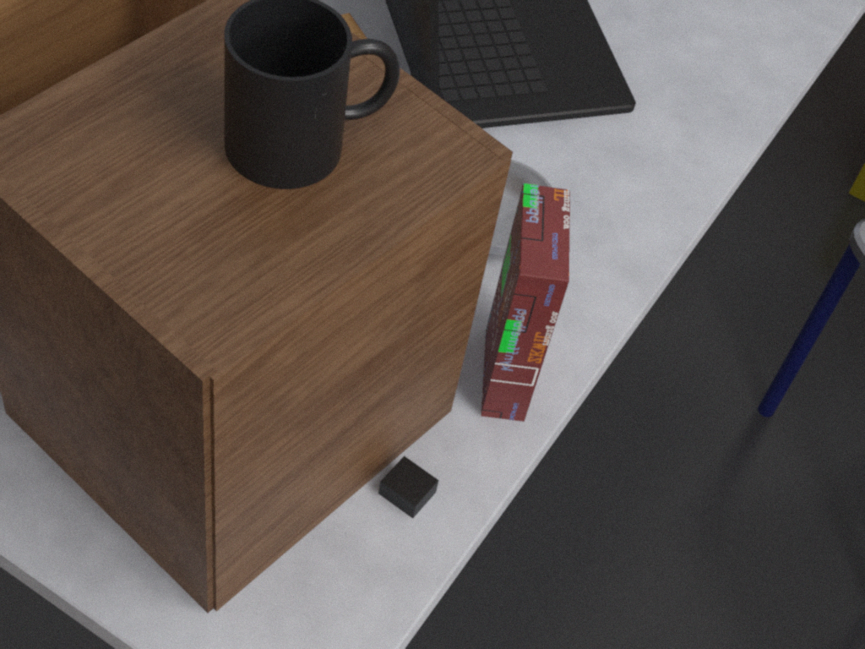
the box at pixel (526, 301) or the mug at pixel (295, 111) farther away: the box
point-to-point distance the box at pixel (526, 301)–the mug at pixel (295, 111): 290 mm
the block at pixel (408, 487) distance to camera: 1119 mm
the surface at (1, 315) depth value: 1003 mm
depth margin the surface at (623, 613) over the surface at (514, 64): 618 mm
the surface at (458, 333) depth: 1082 mm
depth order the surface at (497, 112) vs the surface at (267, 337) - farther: the surface at (497, 112)
